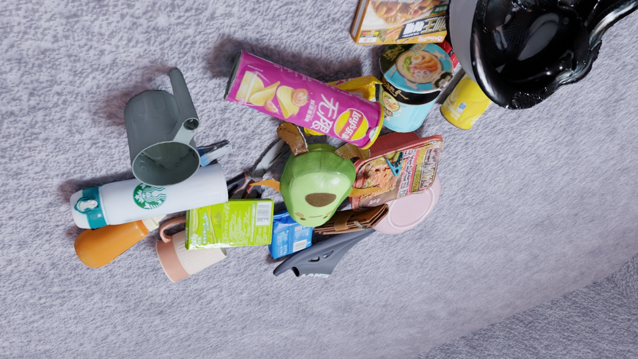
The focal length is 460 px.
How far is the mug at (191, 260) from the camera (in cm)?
84.7
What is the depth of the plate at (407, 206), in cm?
101.6
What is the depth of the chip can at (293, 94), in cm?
62.5
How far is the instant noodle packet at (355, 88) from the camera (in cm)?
71.1
